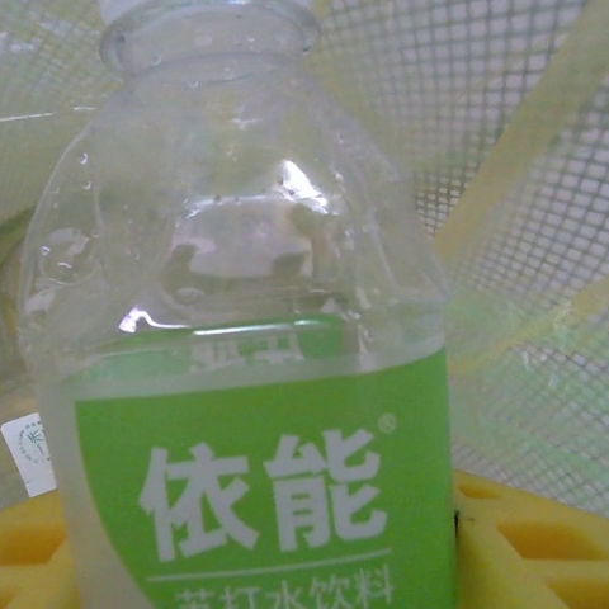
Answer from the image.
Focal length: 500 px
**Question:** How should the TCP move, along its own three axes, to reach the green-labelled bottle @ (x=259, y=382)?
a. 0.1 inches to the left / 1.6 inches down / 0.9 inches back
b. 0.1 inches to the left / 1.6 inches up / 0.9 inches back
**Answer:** b

